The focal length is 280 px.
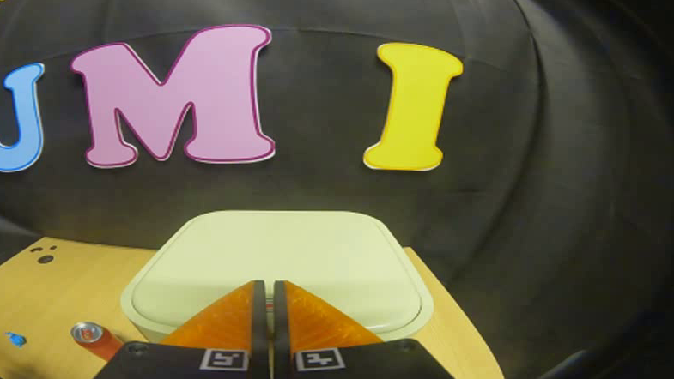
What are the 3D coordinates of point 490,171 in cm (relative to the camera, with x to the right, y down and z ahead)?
(40.8, -5.2, 62.3)

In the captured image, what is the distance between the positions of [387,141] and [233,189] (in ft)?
1.025

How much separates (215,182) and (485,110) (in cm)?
59.9

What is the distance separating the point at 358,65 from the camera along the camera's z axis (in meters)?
0.413

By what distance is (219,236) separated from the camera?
0.742ft

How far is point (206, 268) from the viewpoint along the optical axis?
0.174m

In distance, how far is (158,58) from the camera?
1.038ft

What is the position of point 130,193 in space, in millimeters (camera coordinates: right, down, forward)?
(-422, 9, 443)

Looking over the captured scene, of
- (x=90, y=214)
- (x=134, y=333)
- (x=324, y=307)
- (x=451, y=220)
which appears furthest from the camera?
(x=451, y=220)

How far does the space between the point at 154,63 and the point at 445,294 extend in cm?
77.4

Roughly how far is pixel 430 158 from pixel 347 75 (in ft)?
0.864

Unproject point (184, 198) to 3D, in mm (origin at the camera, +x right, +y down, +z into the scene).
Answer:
(-304, 21, 480)

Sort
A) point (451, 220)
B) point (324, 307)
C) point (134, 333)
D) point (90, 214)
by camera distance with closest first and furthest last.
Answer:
point (324, 307) → point (134, 333) → point (90, 214) → point (451, 220)

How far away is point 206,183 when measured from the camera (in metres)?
0.468

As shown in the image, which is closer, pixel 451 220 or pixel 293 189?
pixel 293 189

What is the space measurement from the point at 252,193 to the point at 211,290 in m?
0.365

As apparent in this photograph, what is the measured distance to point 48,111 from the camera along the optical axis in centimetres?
27.0

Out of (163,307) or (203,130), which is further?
(203,130)

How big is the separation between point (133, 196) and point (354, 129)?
476 mm

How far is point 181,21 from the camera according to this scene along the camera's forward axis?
0.300 m

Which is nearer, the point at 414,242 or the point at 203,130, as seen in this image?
the point at 203,130

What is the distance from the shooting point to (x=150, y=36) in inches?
11.55

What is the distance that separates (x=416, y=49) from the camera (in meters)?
0.415
